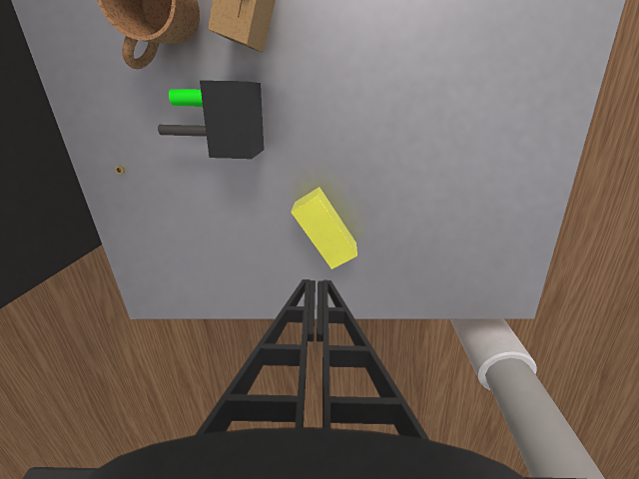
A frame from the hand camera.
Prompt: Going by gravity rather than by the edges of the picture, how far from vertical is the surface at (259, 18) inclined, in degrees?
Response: 0 degrees

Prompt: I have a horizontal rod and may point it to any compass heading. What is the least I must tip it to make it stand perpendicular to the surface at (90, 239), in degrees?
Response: 0 degrees

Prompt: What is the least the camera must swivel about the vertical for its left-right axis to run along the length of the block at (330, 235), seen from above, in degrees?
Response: 57 degrees

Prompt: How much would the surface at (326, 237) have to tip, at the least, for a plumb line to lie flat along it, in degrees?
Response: 90 degrees

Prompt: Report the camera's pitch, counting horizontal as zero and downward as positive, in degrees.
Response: 65 degrees

